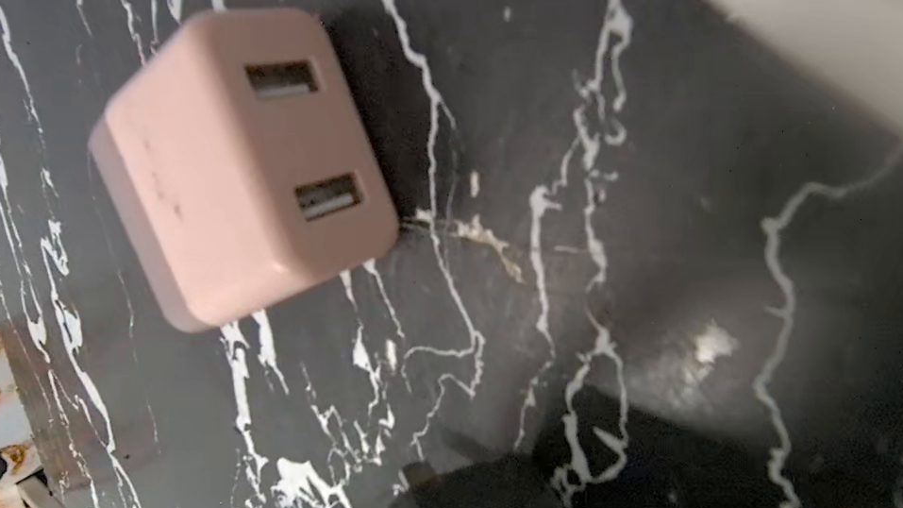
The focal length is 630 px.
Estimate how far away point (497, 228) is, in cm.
10.0
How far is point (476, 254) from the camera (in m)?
0.105
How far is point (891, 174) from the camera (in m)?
0.065
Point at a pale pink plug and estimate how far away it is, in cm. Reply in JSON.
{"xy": [231, 154], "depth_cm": 9.2}
